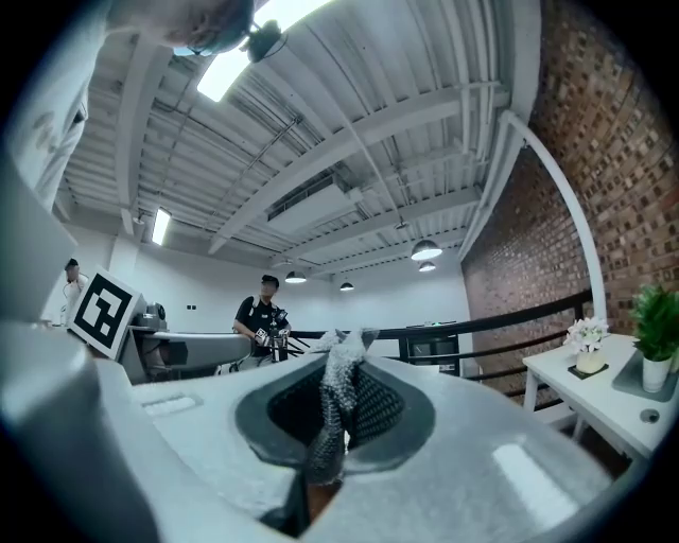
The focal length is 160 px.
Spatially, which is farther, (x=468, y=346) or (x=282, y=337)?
(x=468, y=346)

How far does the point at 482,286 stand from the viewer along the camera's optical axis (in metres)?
3.224

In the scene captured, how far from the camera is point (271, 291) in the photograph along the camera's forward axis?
1.563m

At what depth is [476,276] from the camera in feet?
11.708

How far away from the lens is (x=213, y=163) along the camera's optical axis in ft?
4.908

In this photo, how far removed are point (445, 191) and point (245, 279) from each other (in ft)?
16.721

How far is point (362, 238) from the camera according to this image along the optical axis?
4204 millimetres

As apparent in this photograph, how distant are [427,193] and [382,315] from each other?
476.1cm

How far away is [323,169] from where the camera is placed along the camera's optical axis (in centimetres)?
160.5

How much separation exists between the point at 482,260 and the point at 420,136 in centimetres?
306.3

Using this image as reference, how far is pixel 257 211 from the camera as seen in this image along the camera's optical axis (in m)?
2.175

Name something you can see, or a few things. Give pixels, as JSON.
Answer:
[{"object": "grey knitted cloth", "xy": [337, 424]}]

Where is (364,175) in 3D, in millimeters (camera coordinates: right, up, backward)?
(324, 1419, -2112)

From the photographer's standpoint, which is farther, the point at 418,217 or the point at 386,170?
the point at 418,217

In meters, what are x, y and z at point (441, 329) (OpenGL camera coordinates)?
(0.713, -0.405, -1.004)

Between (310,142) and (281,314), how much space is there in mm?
1991

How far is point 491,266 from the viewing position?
8.210 ft

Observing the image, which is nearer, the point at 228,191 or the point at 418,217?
the point at 228,191
